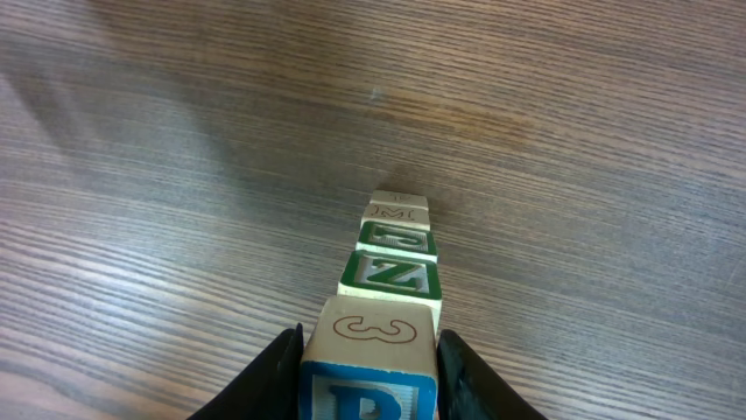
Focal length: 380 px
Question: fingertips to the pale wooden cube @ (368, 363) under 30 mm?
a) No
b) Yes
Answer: b)

